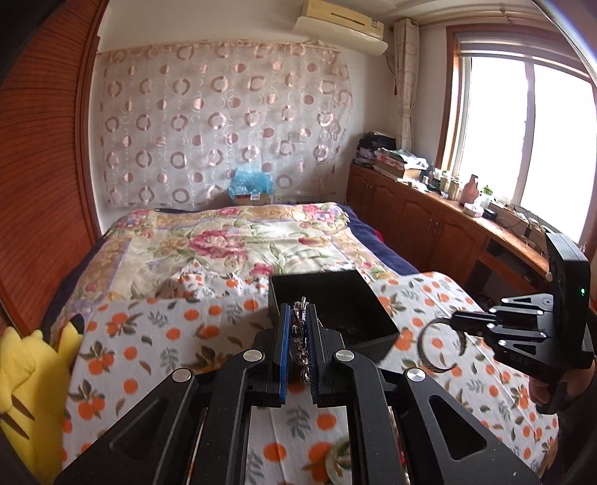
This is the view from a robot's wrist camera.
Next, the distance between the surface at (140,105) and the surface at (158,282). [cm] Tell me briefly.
roughly 158.4 centimetres
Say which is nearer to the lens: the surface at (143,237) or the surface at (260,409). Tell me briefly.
The surface at (260,409), I think.
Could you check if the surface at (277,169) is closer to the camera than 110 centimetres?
nope
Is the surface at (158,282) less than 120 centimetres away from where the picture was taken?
yep
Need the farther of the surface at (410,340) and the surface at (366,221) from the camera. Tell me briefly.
The surface at (366,221) is the more distant one.
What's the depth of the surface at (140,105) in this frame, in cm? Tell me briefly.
Its depth is about 122.2 centimetres.
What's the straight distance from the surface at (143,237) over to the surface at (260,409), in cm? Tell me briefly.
They're about 106.5 centimetres apart.
